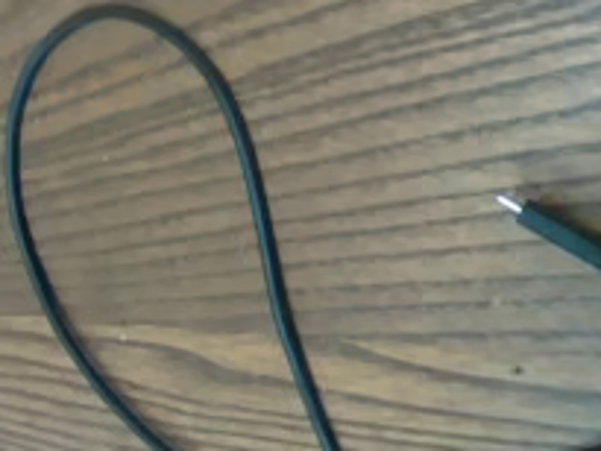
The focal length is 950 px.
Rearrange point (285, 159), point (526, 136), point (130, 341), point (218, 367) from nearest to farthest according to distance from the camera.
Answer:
point (526, 136), point (285, 159), point (218, 367), point (130, 341)

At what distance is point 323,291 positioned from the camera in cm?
27.4

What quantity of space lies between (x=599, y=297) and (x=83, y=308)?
0.181 meters

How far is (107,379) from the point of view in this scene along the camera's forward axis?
332 mm

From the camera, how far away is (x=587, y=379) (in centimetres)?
23.0

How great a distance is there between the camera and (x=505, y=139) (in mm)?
234

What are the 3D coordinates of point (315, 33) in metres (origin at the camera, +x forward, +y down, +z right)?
(0.264, -0.053, 0.005)

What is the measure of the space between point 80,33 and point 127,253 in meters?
0.073

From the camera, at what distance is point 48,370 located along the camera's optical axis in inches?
13.73

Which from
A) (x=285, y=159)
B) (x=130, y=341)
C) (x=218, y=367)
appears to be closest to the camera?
(x=285, y=159)

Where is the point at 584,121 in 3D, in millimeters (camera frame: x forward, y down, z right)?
(221, -25, 68)

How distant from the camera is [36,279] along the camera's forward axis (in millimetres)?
343

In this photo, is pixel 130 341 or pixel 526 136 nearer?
pixel 526 136

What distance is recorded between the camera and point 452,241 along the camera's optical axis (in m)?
0.247

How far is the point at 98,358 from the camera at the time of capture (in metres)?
0.333

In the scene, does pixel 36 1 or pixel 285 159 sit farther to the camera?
pixel 36 1

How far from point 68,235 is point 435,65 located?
151mm

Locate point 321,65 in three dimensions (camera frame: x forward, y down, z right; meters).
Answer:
(0.264, -0.045, 0.006)

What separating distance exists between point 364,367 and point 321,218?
0.143 ft

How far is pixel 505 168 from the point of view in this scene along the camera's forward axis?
23.5 cm

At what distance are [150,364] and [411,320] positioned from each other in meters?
0.101

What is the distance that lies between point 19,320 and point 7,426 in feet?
0.136

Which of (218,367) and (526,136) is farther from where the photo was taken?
(218,367)
